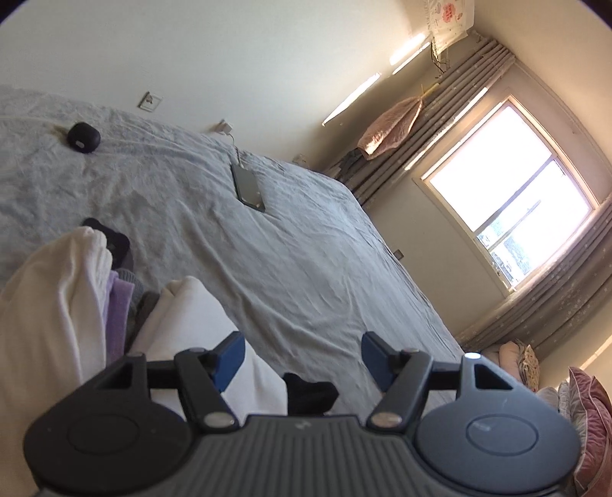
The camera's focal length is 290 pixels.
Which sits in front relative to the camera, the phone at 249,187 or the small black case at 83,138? small black case
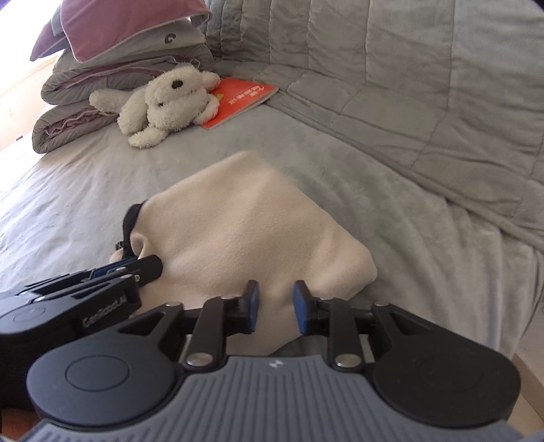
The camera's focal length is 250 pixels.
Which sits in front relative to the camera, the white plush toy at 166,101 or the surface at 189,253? surface at 189,253
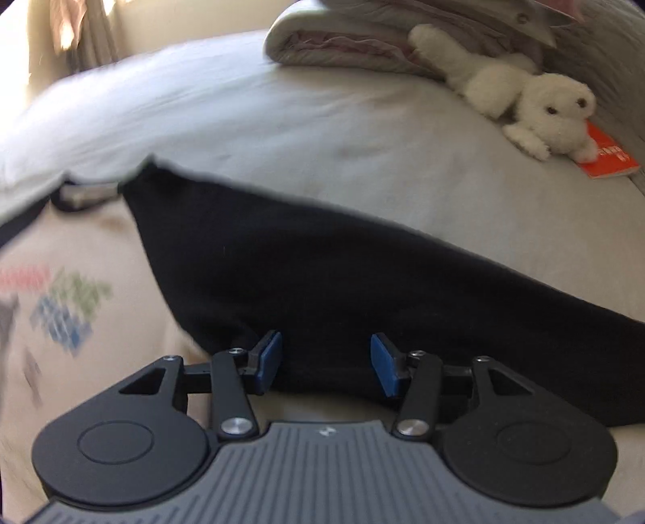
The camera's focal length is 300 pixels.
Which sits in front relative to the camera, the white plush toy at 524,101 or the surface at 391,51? white plush toy at 524,101
